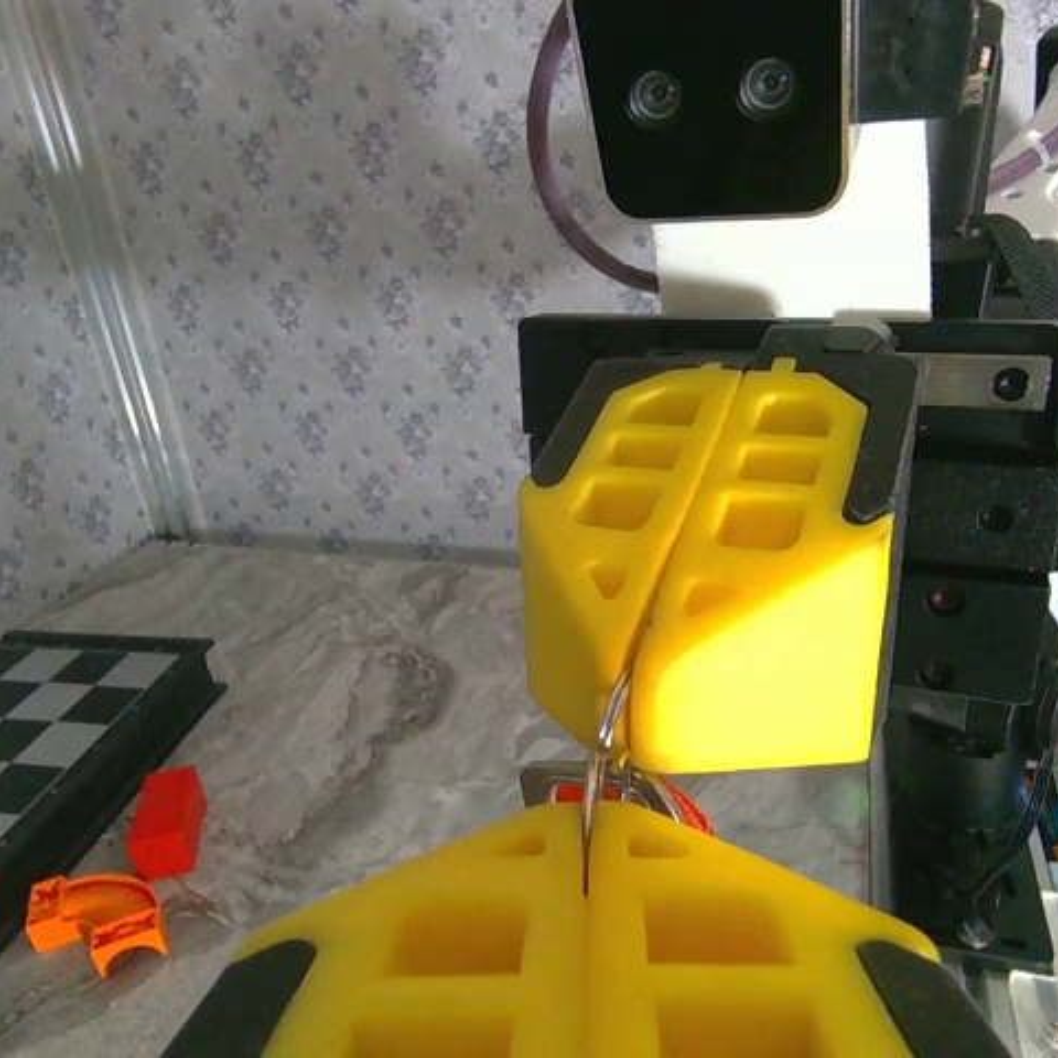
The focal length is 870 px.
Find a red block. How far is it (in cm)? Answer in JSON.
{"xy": [166, 827], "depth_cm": 48.3}
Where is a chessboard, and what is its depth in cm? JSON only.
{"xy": [3, 772], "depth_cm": 51.5}
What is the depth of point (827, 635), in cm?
10.1
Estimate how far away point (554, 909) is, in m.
0.069
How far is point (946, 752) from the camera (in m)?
0.427
